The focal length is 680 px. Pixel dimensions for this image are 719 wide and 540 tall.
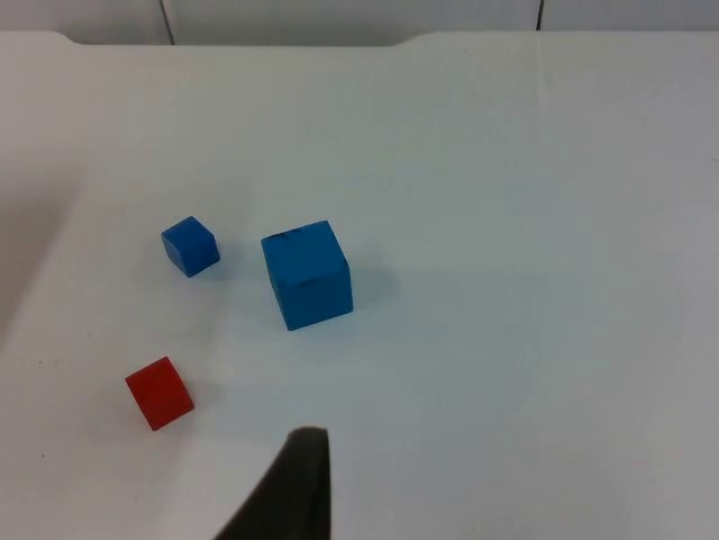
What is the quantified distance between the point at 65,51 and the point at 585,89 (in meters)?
0.545

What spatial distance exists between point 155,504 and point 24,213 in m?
0.306

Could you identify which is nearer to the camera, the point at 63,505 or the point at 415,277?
the point at 63,505

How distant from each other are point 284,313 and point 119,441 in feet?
0.437

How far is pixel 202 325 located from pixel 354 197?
170 mm

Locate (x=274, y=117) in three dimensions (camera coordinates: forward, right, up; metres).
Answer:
(0.652, -0.079, 0.163)

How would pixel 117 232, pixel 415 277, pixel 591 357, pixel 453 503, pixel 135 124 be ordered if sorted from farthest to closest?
pixel 135 124 > pixel 117 232 > pixel 415 277 > pixel 591 357 > pixel 453 503

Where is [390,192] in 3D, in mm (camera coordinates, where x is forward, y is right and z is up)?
(575, 27, 81)

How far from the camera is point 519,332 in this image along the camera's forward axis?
47.5 centimetres

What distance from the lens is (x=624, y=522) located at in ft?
1.269

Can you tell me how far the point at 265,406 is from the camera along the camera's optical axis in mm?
449

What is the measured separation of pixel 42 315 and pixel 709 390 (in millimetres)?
463

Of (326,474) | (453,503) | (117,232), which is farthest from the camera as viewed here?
(117,232)

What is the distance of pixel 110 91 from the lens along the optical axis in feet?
2.280

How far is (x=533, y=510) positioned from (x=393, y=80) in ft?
1.454

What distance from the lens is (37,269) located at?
0.541 m

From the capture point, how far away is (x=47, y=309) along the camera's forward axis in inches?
20.23

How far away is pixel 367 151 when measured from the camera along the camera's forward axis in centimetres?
61.2

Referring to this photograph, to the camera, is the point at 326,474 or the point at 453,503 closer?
the point at 326,474

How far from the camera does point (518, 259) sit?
0.518m

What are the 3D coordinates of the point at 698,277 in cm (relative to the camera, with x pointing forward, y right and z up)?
(49.7, 24.4, 0.9)

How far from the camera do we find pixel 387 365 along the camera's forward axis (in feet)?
1.522

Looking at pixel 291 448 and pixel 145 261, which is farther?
pixel 145 261
